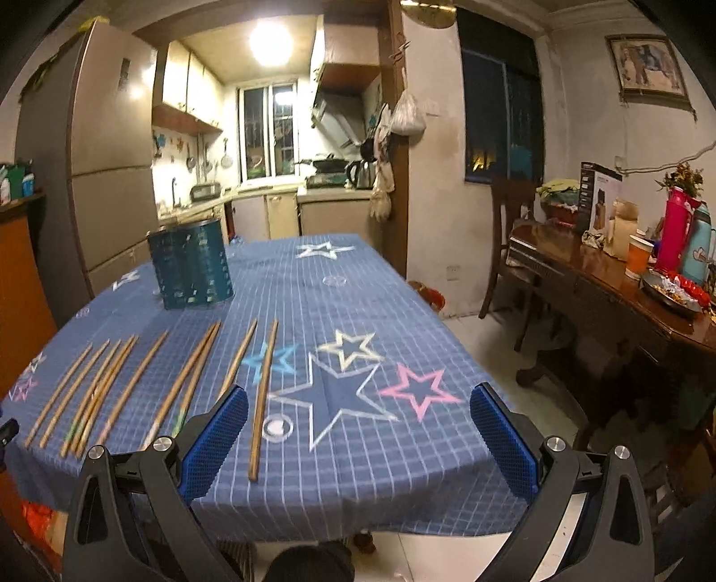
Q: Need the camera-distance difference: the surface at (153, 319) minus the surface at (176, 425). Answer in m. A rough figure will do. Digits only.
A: 0.19
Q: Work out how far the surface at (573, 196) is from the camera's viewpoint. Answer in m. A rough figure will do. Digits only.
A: 1.24
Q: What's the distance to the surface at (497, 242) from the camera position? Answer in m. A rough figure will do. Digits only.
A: 1.56
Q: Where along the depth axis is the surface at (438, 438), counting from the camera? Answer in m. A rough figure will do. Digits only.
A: 0.19
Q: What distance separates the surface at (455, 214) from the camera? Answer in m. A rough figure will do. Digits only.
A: 1.49
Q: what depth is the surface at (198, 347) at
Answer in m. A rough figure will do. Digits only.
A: 0.31
